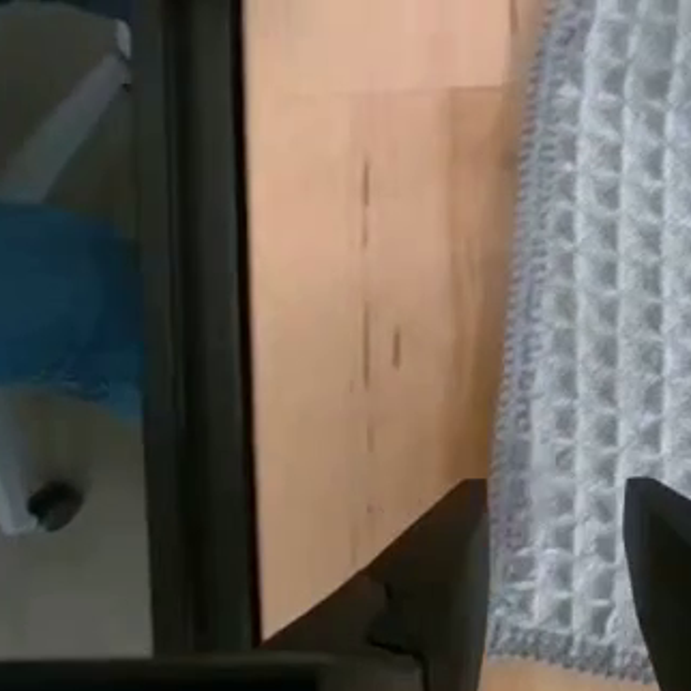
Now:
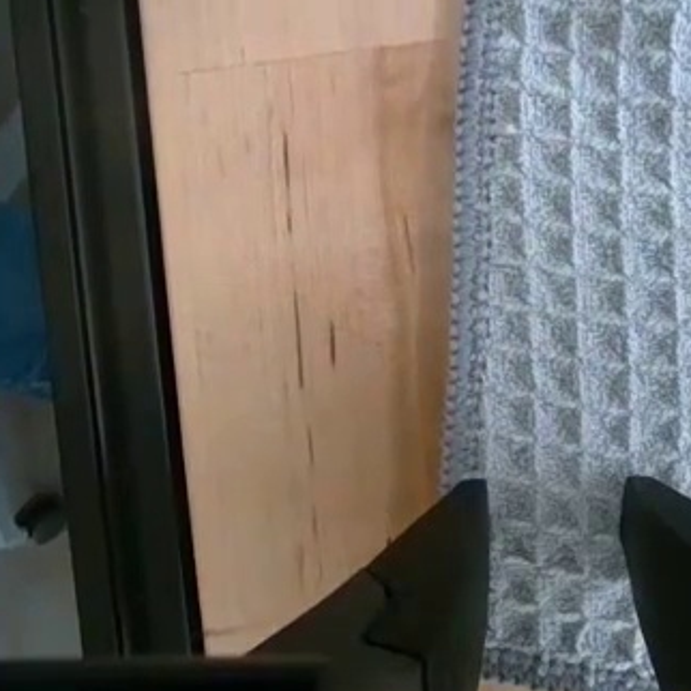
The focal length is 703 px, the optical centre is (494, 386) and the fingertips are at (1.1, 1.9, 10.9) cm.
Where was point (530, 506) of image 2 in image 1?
[569, 503]
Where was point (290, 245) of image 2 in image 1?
[364, 259]
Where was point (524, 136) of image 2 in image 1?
[579, 173]
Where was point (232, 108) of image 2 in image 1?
[320, 133]
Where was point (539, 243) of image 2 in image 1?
[587, 268]
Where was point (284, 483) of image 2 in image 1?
[345, 475]
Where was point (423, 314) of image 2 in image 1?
[481, 327]
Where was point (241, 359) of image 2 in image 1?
[312, 359]
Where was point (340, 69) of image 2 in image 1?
[417, 105]
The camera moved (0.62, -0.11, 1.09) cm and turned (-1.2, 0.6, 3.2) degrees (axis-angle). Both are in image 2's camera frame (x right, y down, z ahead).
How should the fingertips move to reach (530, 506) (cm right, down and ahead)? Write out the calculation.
In image 1: (569, 503)
Lens distortion: small
Corrected for the turn = (569, 503) rotated by (1.2, -0.6, -3.2) degrees = (567, 484)
Parallax in x = 567 - 530 = 37 px
Pixels from centre = 567 - 494 = 73 px
Depth = (focal length * move right - pixels from centre * move ahead) / parallax = (703 * 0.62 - 73 * 1.09) / 37 = (435.86 - 79.57) / 37 = 356.29 / 37 = 9.6 cm
Right of the camera = (x - centre x) * depth / focal length = (530 - 494) * 9.6 / 703 = 0.5 cm
Down from the camera = (y - centre y) * depth / focal length = (506 - 386) * 9.6 / 703 = 1.6 cm
From the fingertips = (right, down, depth) - fingertips = (0.5, 1.6, 9.6) - (1.1, 1.9, 10.9) = (-0.6, -0.3, -1.3) cm
Is that point where the fingertips would close? yes
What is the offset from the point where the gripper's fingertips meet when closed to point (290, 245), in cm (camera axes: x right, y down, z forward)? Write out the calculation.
In image 1: (364, 259)
Lens distortion: small
Corrected for the turn = (364, 259) rotated by (1.2, -0.6, -3.2) degrees = (349, 251)
Parallax in x = 349 - 290 = 59 px
Pixels from centre = 349 - 494 = -145 px
Depth = (focal length * move right - pixels from centre * move ahead) / parallax = (703 * 0.62 - (-145) * 1.09) / 59 = (435.86 - (-158.05)) / 59 = 593.91 / 59 = 10.1 cm
Right of the camera = (x - centre x) * depth / focal length = (290 - 494) * 10.1 / 703 = -2.9 cm
Down from the camera = (y - centre y) * depth / focal length = (245 - 386) * 10.1 / 703 = -2.0 cm
From the fingertips = (right, down, depth) - fingertips = (-2.9, -2.0, 10.1) - (1.1, 1.9, 10.9) = (-4.0, -3.9, -0.8) cm
Is that point where the fingertips would close? no
